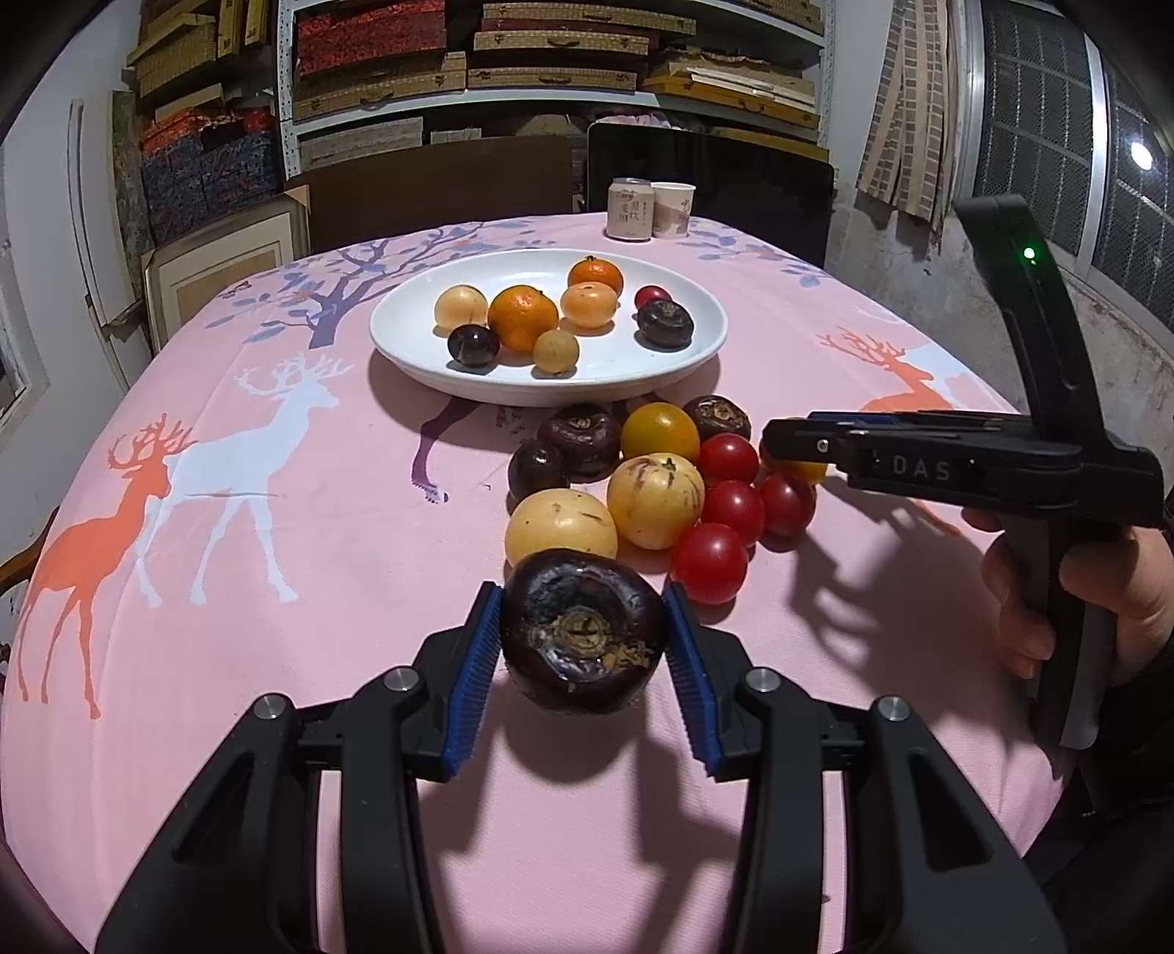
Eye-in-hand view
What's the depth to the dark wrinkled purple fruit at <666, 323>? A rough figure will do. ~30 centimeters
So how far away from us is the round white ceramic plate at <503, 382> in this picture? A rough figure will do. ~21 centimeters
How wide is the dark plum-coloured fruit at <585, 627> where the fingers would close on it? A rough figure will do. ~4 centimeters
